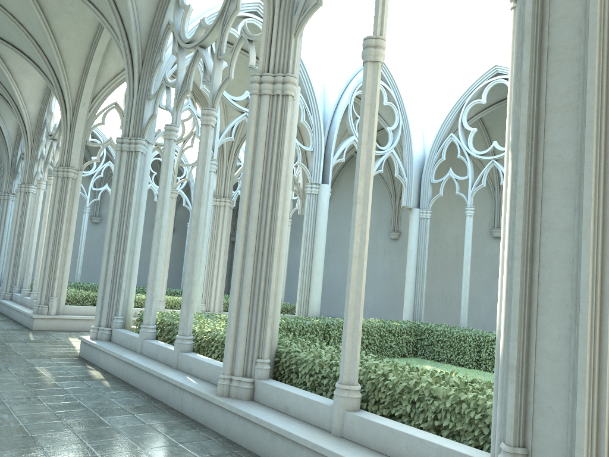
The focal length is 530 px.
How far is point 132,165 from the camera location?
9.72 meters

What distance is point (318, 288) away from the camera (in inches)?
485

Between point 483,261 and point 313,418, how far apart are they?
1447cm

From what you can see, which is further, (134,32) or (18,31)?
(18,31)

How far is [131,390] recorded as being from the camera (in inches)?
286

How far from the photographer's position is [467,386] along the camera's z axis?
15.0 feet

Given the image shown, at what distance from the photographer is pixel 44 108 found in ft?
55.2

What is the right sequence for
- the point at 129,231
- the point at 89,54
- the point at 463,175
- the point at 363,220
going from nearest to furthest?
the point at 363,220 < the point at 129,231 < the point at 89,54 < the point at 463,175

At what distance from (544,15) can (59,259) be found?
12524 mm

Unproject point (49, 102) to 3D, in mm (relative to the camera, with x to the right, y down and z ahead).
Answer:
(-7976, -3946, 16468)

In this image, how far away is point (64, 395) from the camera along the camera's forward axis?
6.68 meters

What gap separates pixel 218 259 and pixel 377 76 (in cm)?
1176

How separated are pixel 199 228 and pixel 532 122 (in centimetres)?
509

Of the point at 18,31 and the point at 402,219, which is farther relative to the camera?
the point at 402,219

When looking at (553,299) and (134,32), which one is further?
(134,32)

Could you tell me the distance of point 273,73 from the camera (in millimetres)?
6279

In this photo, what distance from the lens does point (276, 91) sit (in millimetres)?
6142

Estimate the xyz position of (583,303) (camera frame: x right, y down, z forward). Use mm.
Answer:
(1567, 419, 2960)

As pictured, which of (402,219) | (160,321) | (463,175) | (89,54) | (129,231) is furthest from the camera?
(402,219)

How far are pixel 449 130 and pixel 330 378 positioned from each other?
10.9 m

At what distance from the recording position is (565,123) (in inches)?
129

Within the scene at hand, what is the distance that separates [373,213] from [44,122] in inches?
507

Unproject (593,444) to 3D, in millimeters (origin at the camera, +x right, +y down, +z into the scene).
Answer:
(1568, 1168, 2858)
